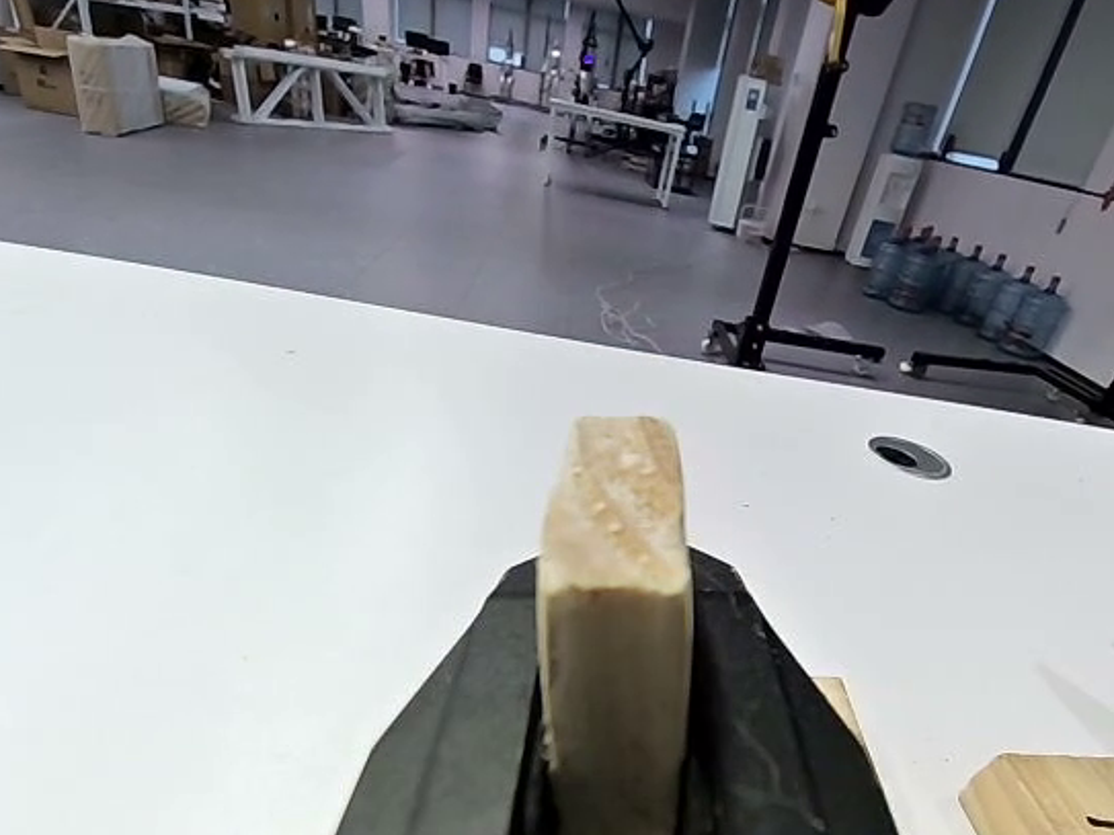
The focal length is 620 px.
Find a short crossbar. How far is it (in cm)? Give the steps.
Pixel: (616, 571)
Edge pixels: (540, 687), (690, 687)
Size in the image = 690 - 540 = 150 px
Real size: about 1.4 cm
Distance = focal length * real size / size in the image = 620 * 1.4 / 150 = 5.8 cm
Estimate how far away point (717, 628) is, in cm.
7.1
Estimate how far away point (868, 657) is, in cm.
26.8
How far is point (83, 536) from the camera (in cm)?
24.3
